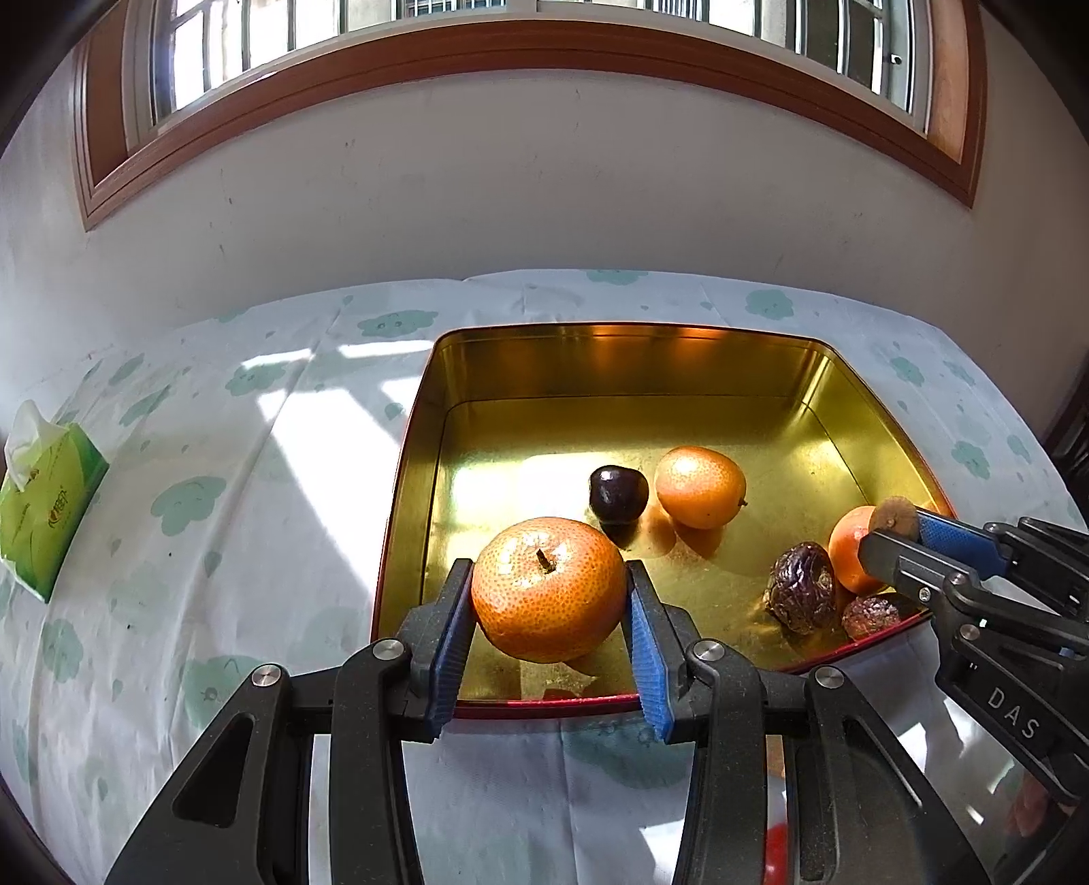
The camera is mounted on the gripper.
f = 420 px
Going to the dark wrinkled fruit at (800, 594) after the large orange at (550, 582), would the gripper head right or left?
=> right
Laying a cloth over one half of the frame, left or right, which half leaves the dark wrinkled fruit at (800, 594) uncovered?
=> left
